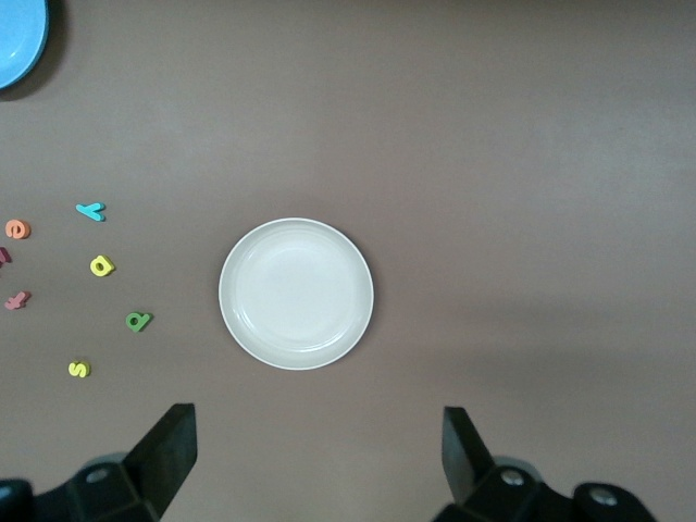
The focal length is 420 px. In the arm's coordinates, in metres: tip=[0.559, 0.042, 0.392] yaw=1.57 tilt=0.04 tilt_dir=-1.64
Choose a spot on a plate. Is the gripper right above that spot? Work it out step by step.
Plate: at (296, 294)
Where the gripper would land: (350, 274)
Gap right in the image ≈ -0.073 m
Gap up in the image ≈ -0.026 m
Image right, in the arm's axes = (cos(yaw), sin(yaw)) = (cos(1.57), sin(1.57)) = (0.001, 1.000)
Image up, in the arm's axes = (-sin(yaw), cos(yaw)) = (-1.000, 0.001)
Move = gap right × image right + gap up × image up = -0.073 × (0.001, 1.000) + (-0.026) × (-1.000, 0.001) = (0.026, -0.073) m
Goal = tip + move = (0.559, 0.042) + (0.026, -0.073) = (0.585, -0.031) m
Distance to move = √(0.026² + (-0.073)²) = 0.077 m
Lined up (within 0.02 m)? 0.077 ≥ 0.02, so no
